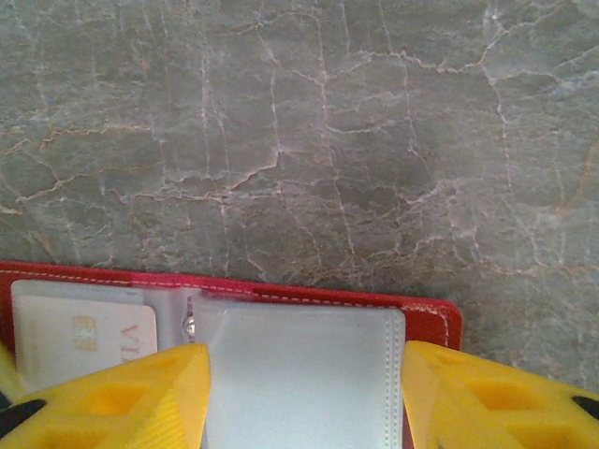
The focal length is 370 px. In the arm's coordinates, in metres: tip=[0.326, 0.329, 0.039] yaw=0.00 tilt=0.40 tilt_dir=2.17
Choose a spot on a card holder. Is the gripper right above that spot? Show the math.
Card holder: pixel (306, 374)
Spot straight below the gripper: (315, 336)
Error right in the image: about -0.003 m
Error up in the image: about -0.012 m
Image right, in the arm's axes = (cos(yaw), sin(yaw)) = (cos(0.00), sin(0.00)) = (1.000, 0.000)
Image up, in the arm's axes = (-sin(yaw), cos(yaw)) = (0.000, 1.000)
Move = error right * image right + error up * image up = -0.003 * (1.000, 0.000) + (-0.012) * (0.000, 1.000) = (-0.003, -0.012) m
Goal = tip + move = (0.326, 0.329) + (-0.003, -0.012) = (0.323, 0.317) m
Length of the move = sqrt((-0.003)^2 + (-0.012)^2) = 0.012 m
Lined up (within 0.02 m)? 0.012 < 0.02, so yes
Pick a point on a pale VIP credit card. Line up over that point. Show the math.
Pale VIP credit card: pixel (67, 339)
Spot straight below the gripper: (315, 336)
Error right in the image: about -0.091 m
Error up in the image: about -0.011 m
Image right, in the arm's axes = (cos(yaw), sin(yaw)) = (cos(0.00), sin(0.00)) = (1.000, 0.000)
Image up, in the arm's axes = (-sin(yaw), cos(yaw)) = (0.000, 1.000)
Move = error right * image right + error up * image up = -0.091 * (1.000, 0.000) + (-0.011) * (0.000, 1.000) = (-0.091, -0.011) m
Goal = tip + move = (0.326, 0.329) + (-0.091, -0.011) = (0.235, 0.318) m
Length of the move = sqrt((-0.091)^2 + (-0.011)^2) = 0.092 m
Lined up to begin with (within 0.02 m)? 0.092 >= 0.02, so no
